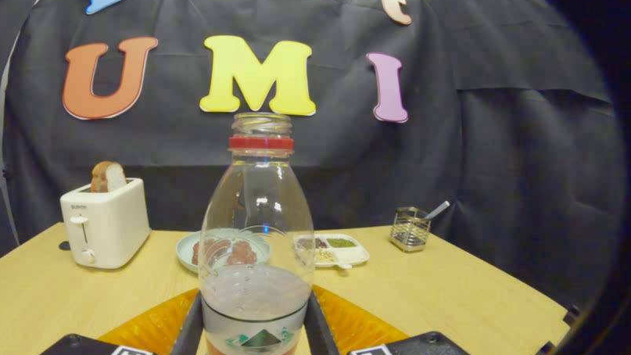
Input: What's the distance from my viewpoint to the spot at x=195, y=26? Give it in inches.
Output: Maybe 23.8 in.
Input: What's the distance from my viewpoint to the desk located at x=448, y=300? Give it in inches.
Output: Maybe 14.8 in.
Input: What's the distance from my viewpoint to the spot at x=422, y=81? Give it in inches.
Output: Maybe 37.6 in.
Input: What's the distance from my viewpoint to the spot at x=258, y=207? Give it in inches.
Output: Maybe 4.1 in.
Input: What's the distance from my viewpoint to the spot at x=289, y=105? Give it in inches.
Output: Maybe 28.7 in.
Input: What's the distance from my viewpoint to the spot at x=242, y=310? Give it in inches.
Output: Maybe 3.7 in.
